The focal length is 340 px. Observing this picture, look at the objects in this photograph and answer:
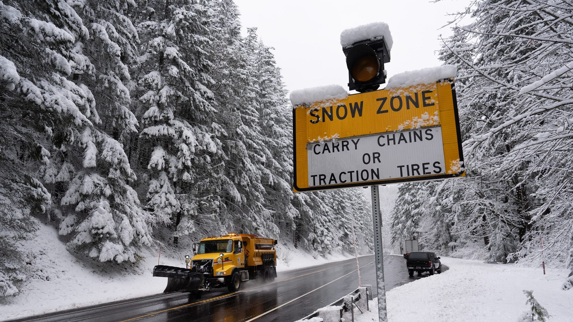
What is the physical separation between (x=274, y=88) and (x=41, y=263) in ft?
91.6

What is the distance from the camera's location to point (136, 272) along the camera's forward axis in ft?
59.0

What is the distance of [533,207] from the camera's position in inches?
929

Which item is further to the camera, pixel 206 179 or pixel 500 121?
pixel 206 179

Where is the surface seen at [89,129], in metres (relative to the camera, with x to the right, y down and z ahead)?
(-9.32, -1.50, 15.94)

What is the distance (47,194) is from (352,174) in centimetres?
1319

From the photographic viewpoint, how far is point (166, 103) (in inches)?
778

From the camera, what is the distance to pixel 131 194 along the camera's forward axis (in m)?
17.1

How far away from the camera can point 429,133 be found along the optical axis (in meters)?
2.65

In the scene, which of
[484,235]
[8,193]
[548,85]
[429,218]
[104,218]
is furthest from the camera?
[429,218]

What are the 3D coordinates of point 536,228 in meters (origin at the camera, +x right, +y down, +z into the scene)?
(14.02, 3.80, 18.92)

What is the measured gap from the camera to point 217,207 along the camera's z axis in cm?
2219

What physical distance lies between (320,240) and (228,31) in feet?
95.1

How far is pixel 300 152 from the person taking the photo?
3.06 meters

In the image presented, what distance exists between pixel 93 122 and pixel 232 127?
1011 centimetres

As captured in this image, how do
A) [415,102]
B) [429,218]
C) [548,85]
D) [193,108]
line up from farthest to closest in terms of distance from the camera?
[429,218]
[193,108]
[548,85]
[415,102]

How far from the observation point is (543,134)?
513 centimetres

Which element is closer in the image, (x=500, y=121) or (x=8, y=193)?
(x=500, y=121)

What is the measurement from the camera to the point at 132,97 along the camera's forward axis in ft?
70.6

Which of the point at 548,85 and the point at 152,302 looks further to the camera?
the point at 152,302

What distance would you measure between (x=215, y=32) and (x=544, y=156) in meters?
23.4

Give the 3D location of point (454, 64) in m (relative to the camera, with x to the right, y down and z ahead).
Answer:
(10.71, -6.16, 21.42)

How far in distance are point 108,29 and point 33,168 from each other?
25.2 feet
